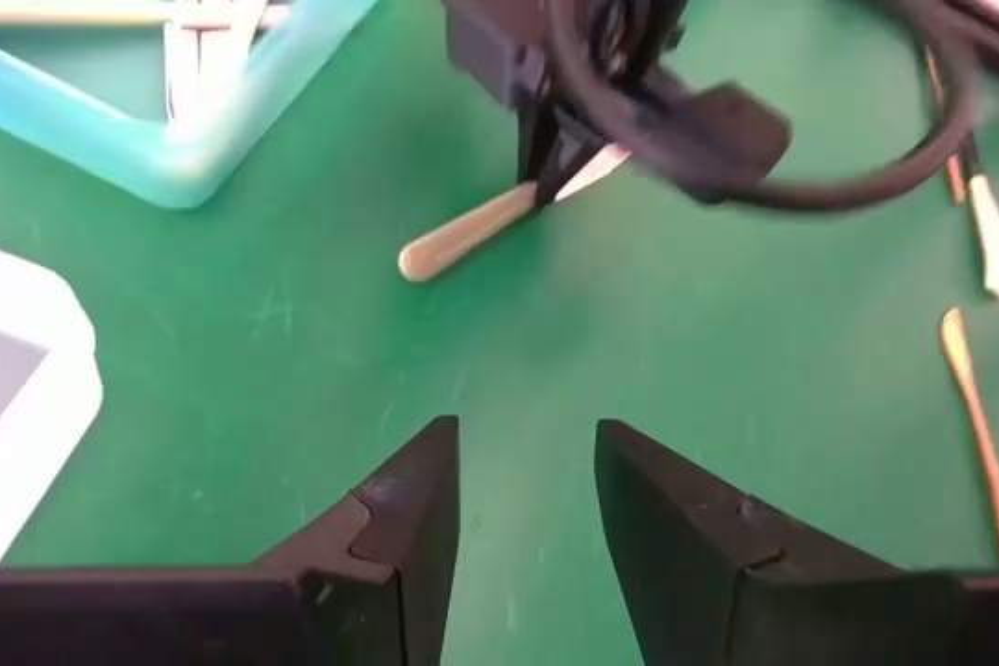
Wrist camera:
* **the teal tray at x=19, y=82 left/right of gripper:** Left.
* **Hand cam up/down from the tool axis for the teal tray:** Up.
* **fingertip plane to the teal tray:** 5.8 inches.
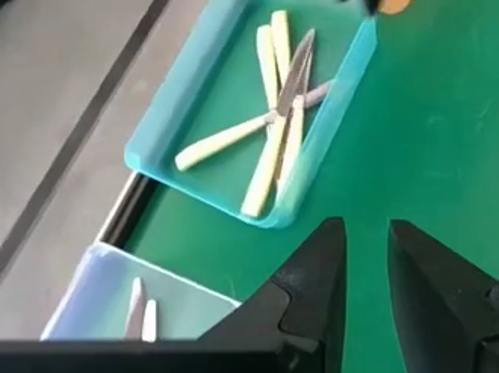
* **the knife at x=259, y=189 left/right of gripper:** Left.
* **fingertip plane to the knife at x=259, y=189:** 14.1 inches.
